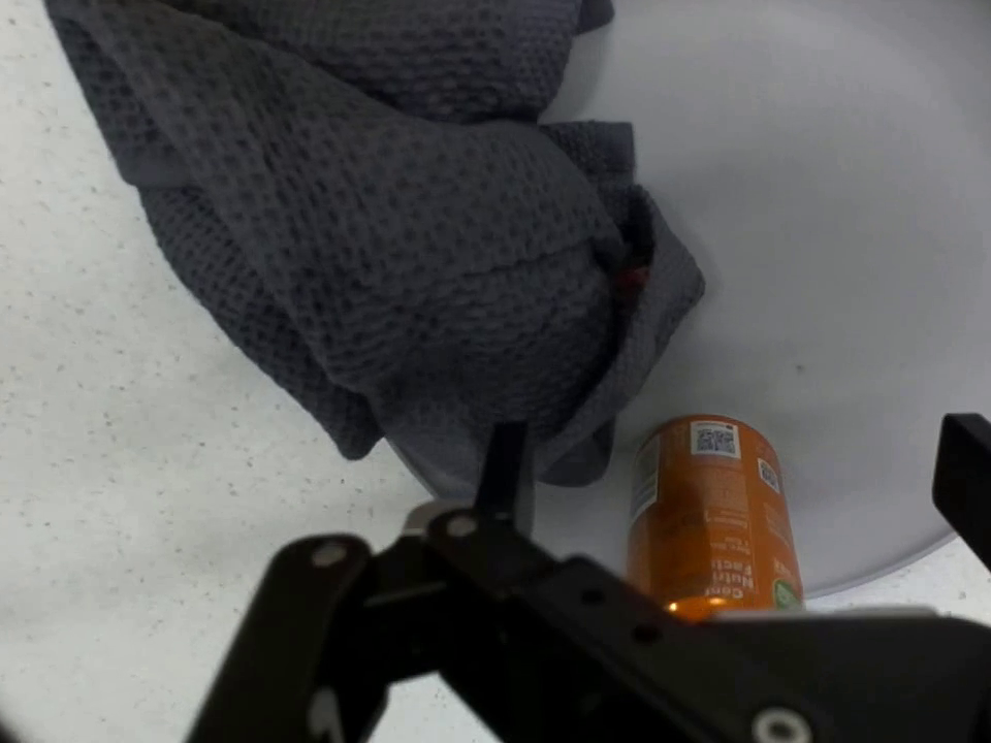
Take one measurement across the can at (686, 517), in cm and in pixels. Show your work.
Actual size ≈ 5.3 cm
Edge pixels: (631, 524), (786, 507)
Apparent size = √((786 − 631)² + (524 − 507)²) = 156 px
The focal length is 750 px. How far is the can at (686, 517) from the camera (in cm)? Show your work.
Distance from the camera = focal length × actual size / apparent size = 750 × 5.3 / 156 = 25.5 cm
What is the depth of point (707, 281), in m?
0.268
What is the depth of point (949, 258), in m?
0.256
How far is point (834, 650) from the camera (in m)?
0.087
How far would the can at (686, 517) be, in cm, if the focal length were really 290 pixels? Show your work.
Distance from the camera = focal length × actual size / apparent size = 290 × 5.3 / 156 = 9.9 cm
